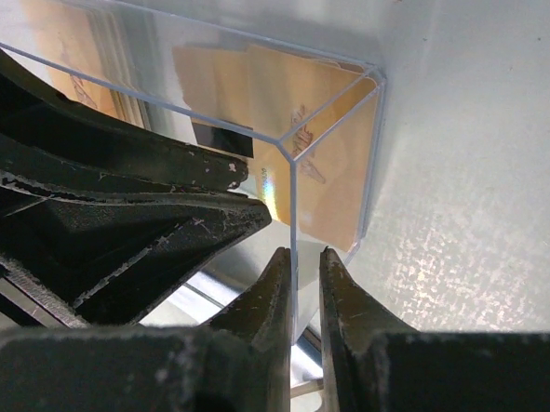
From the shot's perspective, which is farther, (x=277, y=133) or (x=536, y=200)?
(x=277, y=133)

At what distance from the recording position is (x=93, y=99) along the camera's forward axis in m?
0.236

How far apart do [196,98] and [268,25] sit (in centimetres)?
5.5

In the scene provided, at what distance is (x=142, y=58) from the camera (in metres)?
0.201

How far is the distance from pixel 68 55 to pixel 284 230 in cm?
15.3

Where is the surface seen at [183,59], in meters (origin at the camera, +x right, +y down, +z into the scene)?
(-0.041, -0.067, 0.186)

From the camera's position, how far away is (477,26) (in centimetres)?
11.0

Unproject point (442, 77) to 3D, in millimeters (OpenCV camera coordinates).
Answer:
(54, -42, 125)

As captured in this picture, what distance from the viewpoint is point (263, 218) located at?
16.8cm

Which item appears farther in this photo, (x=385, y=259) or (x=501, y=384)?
(x=385, y=259)

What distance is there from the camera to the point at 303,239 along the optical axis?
0.668ft

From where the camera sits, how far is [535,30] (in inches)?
4.03

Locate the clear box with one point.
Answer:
[320, 95]

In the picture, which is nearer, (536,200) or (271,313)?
(271,313)

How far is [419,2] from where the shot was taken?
11.7cm

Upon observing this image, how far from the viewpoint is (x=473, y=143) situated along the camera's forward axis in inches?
5.13

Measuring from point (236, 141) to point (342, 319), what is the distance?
0.124 meters

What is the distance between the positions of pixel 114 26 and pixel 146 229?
0.114 m
